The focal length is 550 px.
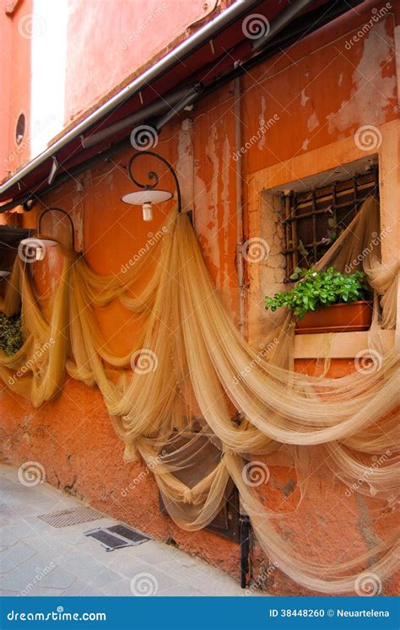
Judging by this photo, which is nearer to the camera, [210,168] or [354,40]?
[354,40]

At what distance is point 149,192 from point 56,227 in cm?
338

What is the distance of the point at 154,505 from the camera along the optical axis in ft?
17.5

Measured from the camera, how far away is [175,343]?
476cm

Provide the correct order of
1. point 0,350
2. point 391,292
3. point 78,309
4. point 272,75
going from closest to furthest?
1. point 391,292
2. point 272,75
3. point 78,309
4. point 0,350

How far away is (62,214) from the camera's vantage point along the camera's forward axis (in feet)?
24.8

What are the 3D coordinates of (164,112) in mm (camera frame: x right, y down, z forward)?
(-321, -1859, 5020)

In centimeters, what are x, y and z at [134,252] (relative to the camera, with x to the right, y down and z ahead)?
(-70, -66, 581)

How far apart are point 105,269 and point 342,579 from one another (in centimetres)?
425

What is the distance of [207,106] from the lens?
4.96 meters

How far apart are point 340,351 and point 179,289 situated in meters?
1.68

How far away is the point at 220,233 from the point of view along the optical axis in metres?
4.72

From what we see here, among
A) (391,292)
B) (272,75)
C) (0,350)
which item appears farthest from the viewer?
(0,350)

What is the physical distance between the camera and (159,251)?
17.1ft

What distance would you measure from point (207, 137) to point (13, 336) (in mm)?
4577

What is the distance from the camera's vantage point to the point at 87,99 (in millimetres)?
8055

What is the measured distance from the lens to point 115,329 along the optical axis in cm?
609

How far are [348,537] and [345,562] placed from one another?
15 centimetres

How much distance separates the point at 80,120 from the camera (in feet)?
17.3

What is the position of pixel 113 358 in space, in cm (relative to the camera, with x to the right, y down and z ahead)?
(-93, 47, 587)

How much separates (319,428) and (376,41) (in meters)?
2.50

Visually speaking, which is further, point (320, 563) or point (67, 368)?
point (67, 368)
